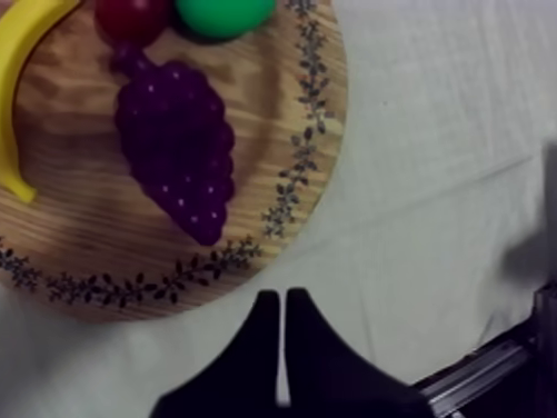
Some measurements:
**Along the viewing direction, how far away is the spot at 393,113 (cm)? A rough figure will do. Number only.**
32

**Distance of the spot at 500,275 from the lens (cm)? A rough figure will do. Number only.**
37

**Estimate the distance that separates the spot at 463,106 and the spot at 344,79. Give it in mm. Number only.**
118

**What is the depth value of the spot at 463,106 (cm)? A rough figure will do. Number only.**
34

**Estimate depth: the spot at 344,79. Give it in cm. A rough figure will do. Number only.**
30

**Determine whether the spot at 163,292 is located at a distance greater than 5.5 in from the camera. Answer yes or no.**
Yes.

